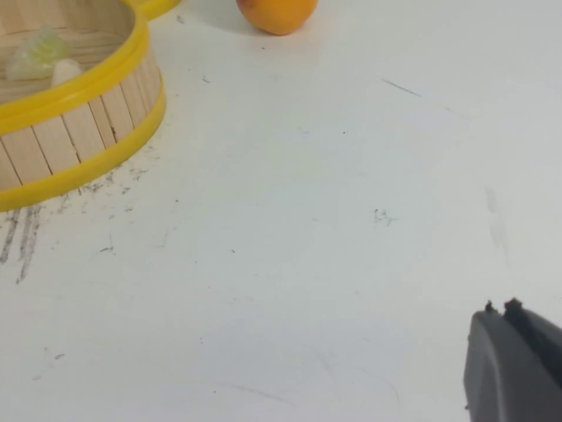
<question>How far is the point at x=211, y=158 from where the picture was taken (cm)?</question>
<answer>roughly 37.3 cm</answer>
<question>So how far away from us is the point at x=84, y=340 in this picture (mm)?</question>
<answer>roughly 264 mm</answer>
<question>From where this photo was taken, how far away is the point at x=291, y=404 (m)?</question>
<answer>roughly 0.231 m</answer>
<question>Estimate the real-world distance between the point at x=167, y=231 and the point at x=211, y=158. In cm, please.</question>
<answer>roughly 7.5 cm</answer>
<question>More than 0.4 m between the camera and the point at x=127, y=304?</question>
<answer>no</answer>
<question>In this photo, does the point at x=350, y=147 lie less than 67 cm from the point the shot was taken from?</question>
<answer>yes</answer>
